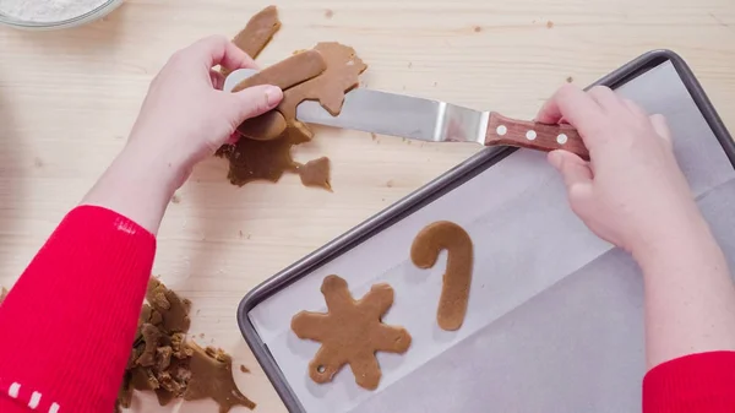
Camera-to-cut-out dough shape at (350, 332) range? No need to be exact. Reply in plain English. About 957 mm.
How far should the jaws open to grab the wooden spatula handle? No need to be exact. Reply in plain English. roughly 22 mm
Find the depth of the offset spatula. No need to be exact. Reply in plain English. The camera is 945 mm from the offset spatula.
